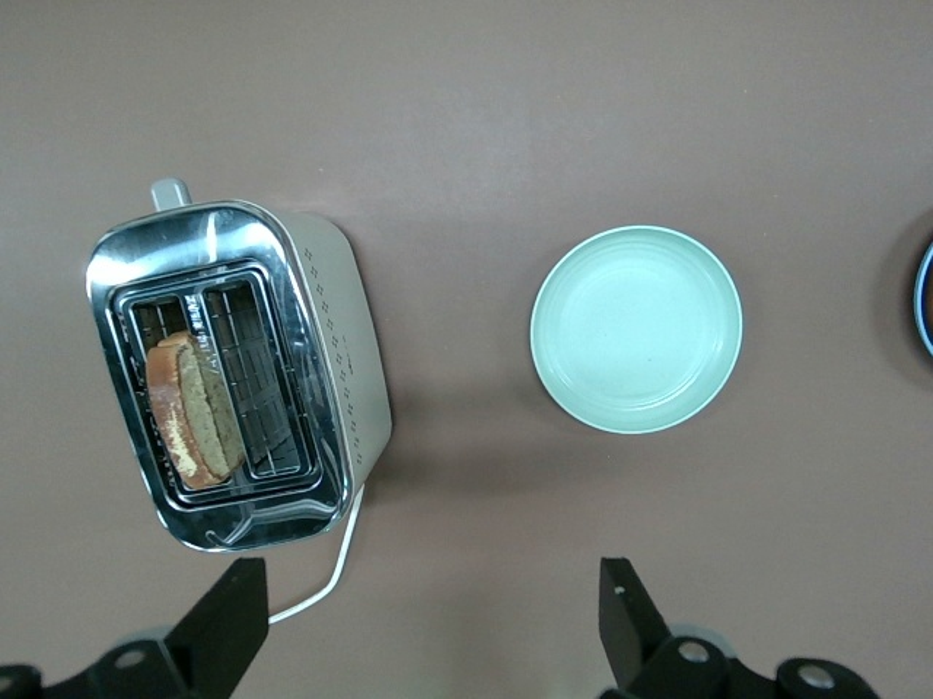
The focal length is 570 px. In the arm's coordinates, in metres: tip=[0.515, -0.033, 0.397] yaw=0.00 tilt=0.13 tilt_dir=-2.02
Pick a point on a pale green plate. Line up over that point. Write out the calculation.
Pale green plate: pixel (636, 319)
Going straight down, the gripper lands at: (483, 335)
Offset right in the image ≈ 0.148 m
Offset up in the image ≈ 0.014 m
Image right, in the arm's axes = (cos(yaw), sin(yaw)) = (cos(0.00), sin(0.00)) = (1.000, 0.000)
Image up, in the arm's axes = (-sin(yaw), cos(yaw)) = (0.000, 1.000)
Move = offset right * image right + offset up * image up = 0.148 * (1.000, 0.000) + 0.014 * (0.000, 1.000) = (0.148, 0.014) m
Goal = tip + move = (0.515, -0.033) + (0.148, 0.014) = (0.663, -0.019) m
Length of the move = sqrt(0.148^2 + 0.014^2) = 0.149 m
Lined up before moving (within 0.02 m)? 0.149 >= 0.02, so no
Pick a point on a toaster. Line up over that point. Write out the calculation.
Toaster: pixel (264, 284)
Going straight down, the gripper lands at: (483, 335)
Offset right in the image ≈ -0.140 m
Offset up in the image ≈ 0.067 m
Image right, in the arm's axes = (cos(yaw), sin(yaw)) = (cos(0.00), sin(0.00)) = (1.000, 0.000)
Image up, in the arm's axes = (-sin(yaw), cos(yaw)) = (0.000, 1.000)
Move = offset right * image right + offset up * image up = -0.140 * (1.000, 0.000) + 0.067 * (0.000, 1.000) = (-0.140, 0.067) m
Goal = tip + move = (0.515, -0.033) + (-0.140, 0.067) = (0.375, 0.034) m
Length of the move = sqrt((-0.140)^2 + 0.067^2) = 0.155 m
Lined up before moving (within 0.02 m)? 0.155 >= 0.02, so no
